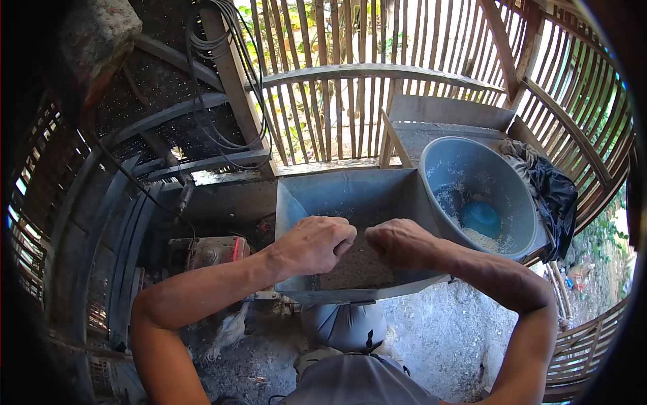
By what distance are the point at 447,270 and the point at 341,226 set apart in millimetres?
164

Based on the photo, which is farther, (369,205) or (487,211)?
(487,211)

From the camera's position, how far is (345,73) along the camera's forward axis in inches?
28.74

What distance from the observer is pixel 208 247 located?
2.615 feet

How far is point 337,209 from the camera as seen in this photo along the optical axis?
0.467m

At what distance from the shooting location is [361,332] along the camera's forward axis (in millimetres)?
656

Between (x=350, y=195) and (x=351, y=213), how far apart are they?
0.057 metres

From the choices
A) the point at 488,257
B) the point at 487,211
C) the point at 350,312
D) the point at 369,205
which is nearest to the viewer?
the point at 488,257

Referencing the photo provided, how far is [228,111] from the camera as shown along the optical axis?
0.921m

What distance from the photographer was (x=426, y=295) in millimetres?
1161

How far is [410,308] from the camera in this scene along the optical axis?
112.8cm

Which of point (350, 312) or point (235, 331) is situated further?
point (235, 331)

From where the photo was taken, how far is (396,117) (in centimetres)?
94.2

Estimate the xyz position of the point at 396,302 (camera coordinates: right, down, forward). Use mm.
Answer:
(440, 633, 1110)

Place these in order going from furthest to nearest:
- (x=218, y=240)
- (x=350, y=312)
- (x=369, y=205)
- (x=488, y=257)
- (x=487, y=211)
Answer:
(x=218, y=240)
(x=350, y=312)
(x=487, y=211)
(x=369, y=205)
(x=488, y=257)

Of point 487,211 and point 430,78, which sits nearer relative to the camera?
point 487,211

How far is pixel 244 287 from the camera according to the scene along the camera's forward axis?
0.711 feet

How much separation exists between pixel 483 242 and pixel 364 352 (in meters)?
0.465

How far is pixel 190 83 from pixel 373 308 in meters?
1.264

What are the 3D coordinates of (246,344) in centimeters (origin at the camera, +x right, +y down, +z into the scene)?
(-51.0, 94.3, 103.9)

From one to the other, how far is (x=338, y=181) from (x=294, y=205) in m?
0.102

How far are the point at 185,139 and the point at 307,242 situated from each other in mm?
1132

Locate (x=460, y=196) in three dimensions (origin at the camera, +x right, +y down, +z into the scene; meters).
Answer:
(0.507, -0.012, 0.650)
